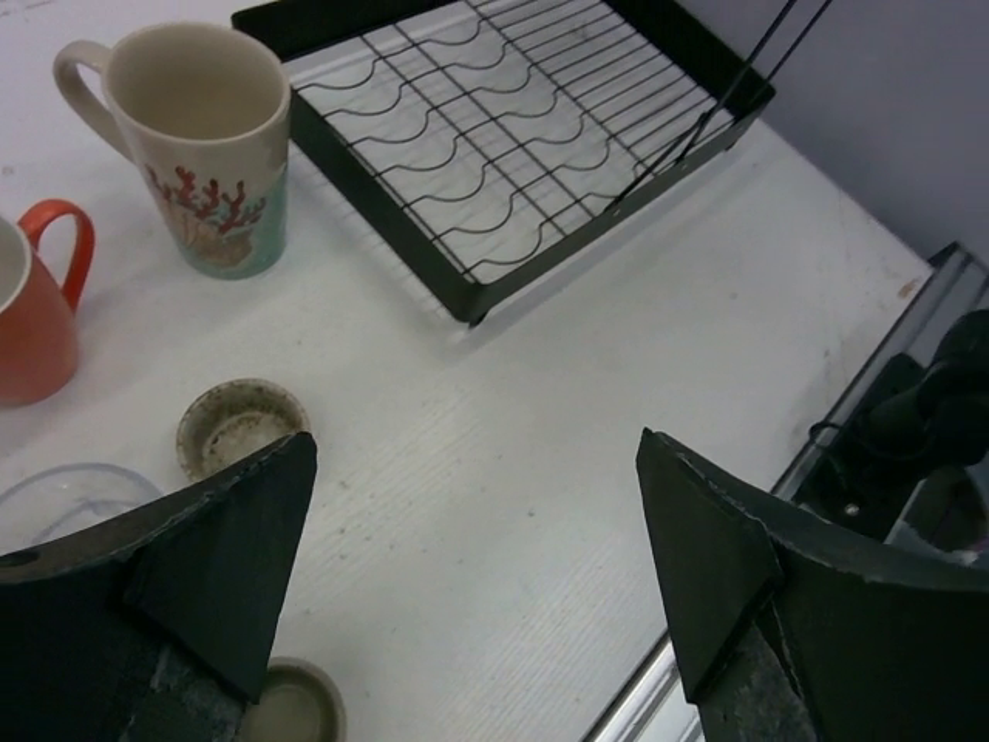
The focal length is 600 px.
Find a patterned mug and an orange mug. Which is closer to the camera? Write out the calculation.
Patterned mug: at (193, 112), depth ~ 36.6 cm
Orange mug: at (39, 340), depth ~ 31.6 cm
Depths: 31.6 < 36.6
Closer: orange mug
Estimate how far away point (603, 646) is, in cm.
37.9
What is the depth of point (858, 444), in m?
0.471
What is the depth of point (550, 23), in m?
0.615
